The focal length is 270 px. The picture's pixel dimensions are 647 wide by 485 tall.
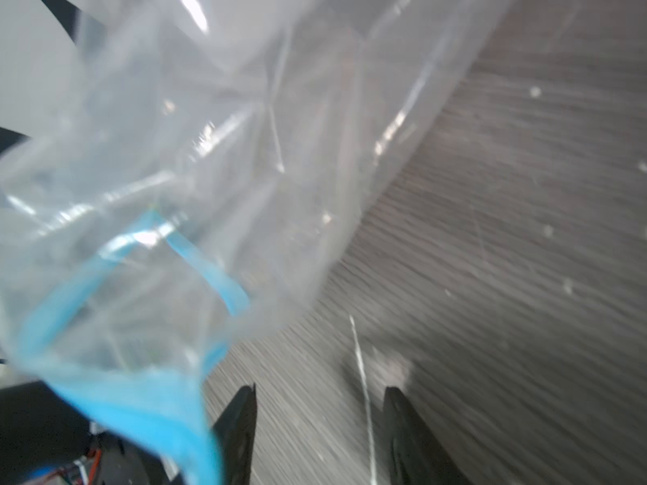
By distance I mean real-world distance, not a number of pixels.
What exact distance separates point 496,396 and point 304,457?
8.6 cm

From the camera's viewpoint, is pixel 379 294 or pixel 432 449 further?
pixel 379 294

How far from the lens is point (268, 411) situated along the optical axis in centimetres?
13.6

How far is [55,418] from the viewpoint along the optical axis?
0.673 feet

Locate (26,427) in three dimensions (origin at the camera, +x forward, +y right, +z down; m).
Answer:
(0.193, -0.210, 0.122)

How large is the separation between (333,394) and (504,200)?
0.317 ft

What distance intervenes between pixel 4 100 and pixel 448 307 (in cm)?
53.5

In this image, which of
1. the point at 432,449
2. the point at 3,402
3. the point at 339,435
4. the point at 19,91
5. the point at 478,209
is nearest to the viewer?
the point at 432,449

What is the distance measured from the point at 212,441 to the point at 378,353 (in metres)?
0.063

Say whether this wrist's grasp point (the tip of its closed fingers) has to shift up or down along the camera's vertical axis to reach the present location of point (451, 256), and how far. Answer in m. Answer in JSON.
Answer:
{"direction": "up", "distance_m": 0.047}

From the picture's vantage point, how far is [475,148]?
9.3 cm

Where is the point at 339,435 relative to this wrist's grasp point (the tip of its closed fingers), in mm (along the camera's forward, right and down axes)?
(19, 5, 24)

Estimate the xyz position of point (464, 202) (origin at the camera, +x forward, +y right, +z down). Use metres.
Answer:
(0.094, 0.049, -0.013)

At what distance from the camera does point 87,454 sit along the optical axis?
222mm

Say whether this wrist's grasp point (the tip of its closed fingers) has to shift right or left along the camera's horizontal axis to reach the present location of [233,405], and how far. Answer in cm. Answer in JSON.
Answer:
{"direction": "left", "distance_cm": 2.9}

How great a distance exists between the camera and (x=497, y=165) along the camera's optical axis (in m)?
0.089

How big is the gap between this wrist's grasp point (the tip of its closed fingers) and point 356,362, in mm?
22

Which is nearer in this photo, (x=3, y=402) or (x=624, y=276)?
(x=624, y=276)

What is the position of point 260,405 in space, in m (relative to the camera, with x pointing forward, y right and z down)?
(0.139, -0.032, 0.078)

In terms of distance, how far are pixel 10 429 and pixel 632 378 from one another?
329mm

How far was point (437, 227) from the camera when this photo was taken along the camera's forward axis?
0.323 ft

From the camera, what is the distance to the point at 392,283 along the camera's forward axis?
10.6 cm

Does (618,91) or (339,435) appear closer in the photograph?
(618,91)

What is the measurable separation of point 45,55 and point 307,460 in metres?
0.520

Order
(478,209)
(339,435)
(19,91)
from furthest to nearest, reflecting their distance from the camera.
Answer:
(19,91) → (339,435) → (478,209)

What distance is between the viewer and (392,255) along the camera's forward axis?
0.351 ft

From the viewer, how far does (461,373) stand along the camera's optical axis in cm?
9.1
